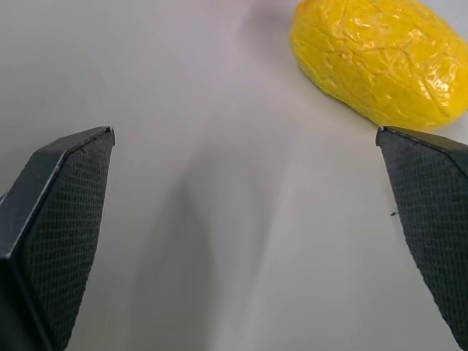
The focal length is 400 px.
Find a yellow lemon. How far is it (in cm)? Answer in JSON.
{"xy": [368, 42], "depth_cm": 15.0}
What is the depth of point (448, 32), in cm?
15.2
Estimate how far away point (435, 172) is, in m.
0.077
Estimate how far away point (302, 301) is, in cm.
11.6
